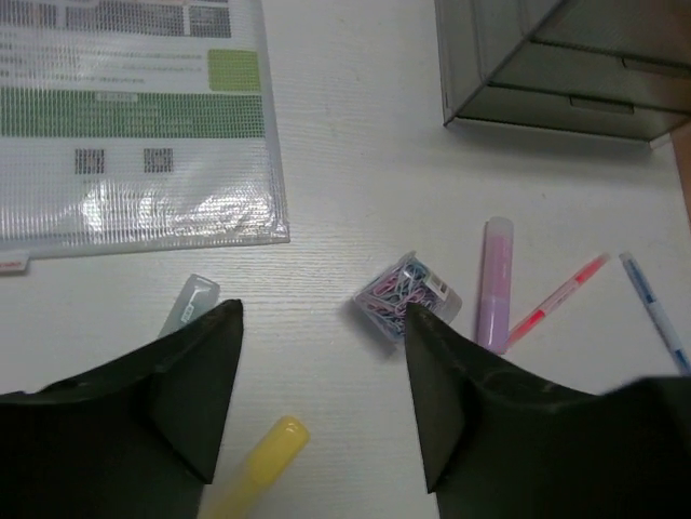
Order the point at <187, 133> and the point at <458, 171> by distance to the camera: which is closest? Return JSON.
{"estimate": "point at <187, 133>"}
Need depth of the point at <333, 287> from the camera. Measure in centimeters. Return JSON.
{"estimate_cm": 32.6}
Nearer to camera: the point at <596, 223>, or the point at <162, 243>? Return JSON.
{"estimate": "point at <162, 243>"}
What's the spatial distance between the point at <596, 223> and the point at <458, 171>? Measure in centimeters. Return JSON.
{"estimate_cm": 15.2}
